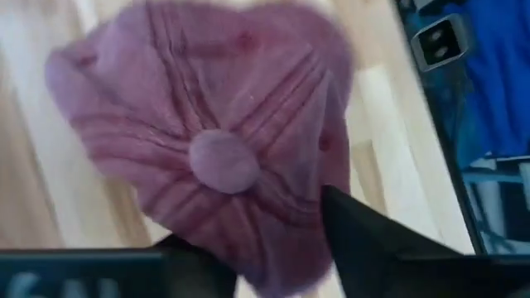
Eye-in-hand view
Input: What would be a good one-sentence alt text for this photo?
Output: A crumpled, dusty-pink cap lies on a pale striped tabletop, with dark gripper parts at the bottom of the view.
Input: left/right + up/down from the gripper axis to the top button seen at (x=224, y=161)
Report lengths in mm.
Output: 24 mm to the left, 23 mm up
Input: Estimate the distance from the camera to the top button seen at (x=224, y=161). Report lengths in mm.
Output: 87 mm
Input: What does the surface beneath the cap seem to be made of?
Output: Light wood
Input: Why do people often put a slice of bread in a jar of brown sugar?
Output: To keep it soft
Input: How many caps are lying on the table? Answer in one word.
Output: One
